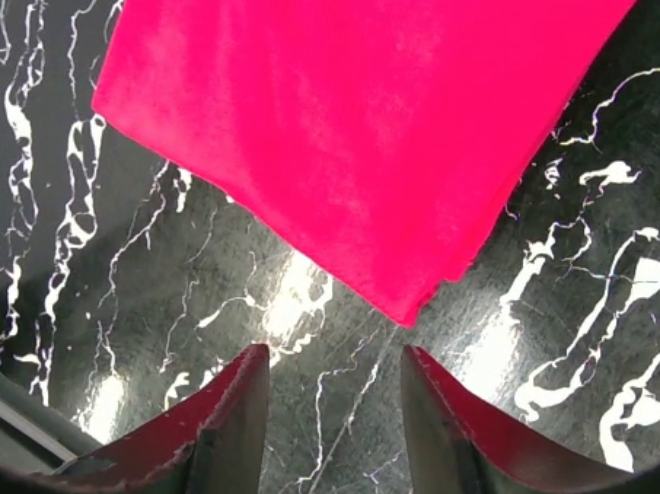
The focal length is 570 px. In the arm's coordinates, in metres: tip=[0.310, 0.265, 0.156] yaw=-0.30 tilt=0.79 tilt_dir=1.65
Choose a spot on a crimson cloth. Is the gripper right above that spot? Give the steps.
Crimson cloth: pixel (367, 80)
Going straight down, the gripper lands at: (430, 286)
Offset right in the picture ≈ -0.027 m
Offset up in the picture ≈ 0.092 m
Picture right, in the arm's axes = (cos(yaw), sin(yaw)) = (cos(-0.30), sin(-0.30)) = (0.955, -0.296)
Picture up, in the arm's axes = (-sin(yaw), cos(yaw)) = (0.296, 0.955)
Move = offset right × picture right + offset up × picture up = -0.027 × (0.955, -0.296) + 0.092 × (0.296, 0.955) = (0.001, 0.096) m
Target = tip + move = (0.310, 0.265) + (0.001, 0.096) = (0.311, 0.361) m
Distance to move = √(0.001² + 0.096²) = 0.096 m
Lined up (within 0.02 m)? 0.096 ≥ 0.02, so no
